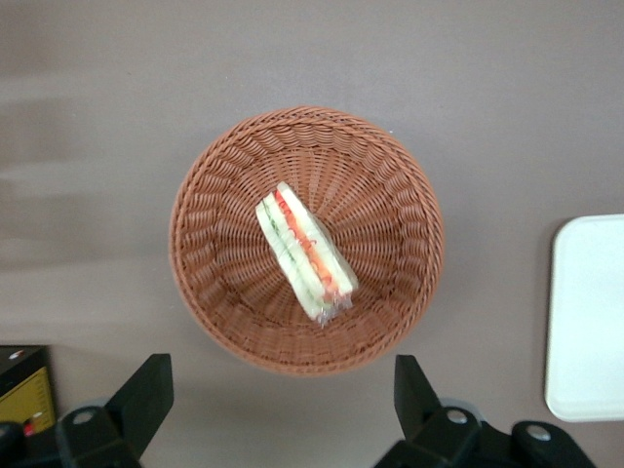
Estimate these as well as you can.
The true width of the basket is 289 millimeters.
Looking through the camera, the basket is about 427 millimeters away.
